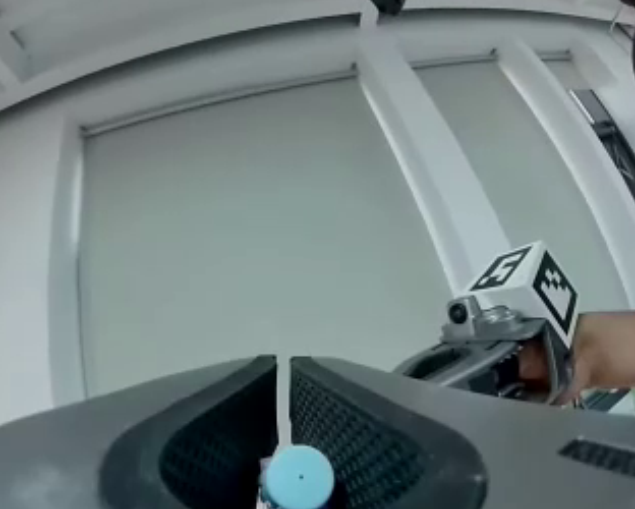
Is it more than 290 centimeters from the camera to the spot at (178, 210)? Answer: No.
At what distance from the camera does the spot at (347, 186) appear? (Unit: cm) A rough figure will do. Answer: 131 centimeters.
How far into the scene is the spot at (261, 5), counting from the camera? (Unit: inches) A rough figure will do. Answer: 45 inches.
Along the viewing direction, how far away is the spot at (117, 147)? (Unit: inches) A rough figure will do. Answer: 51 inches.
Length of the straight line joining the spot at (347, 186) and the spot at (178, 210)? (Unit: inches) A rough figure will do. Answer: 29 inches.
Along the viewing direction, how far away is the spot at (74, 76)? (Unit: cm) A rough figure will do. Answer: 106 centimeters.
